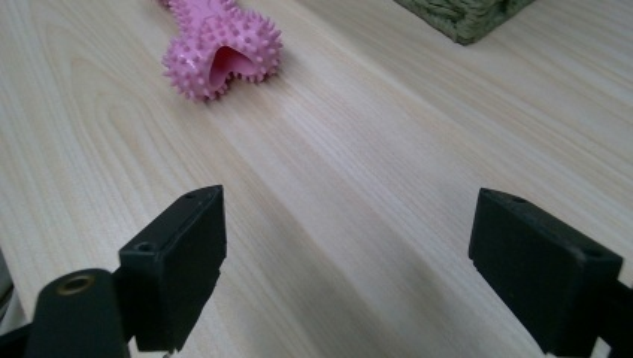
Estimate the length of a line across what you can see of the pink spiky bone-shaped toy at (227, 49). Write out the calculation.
Physical size: about 5.3 cm
Edge pixels: (167, 49), (279, 49)
Size in the image = 279 - 167 = 112 px
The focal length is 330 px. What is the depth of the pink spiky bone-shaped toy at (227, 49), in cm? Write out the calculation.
Distance = focal length * physical size / size in the image = 330 * 5.3 / 112 = 15.6 cm
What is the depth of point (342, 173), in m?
0.148
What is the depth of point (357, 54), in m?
0.179
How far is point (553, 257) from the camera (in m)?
0.067
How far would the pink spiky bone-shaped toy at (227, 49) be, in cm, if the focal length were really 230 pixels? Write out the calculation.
Distance = focal length * physical size / size in the image = 230 * 5.3 / 112 = 10.9 cm
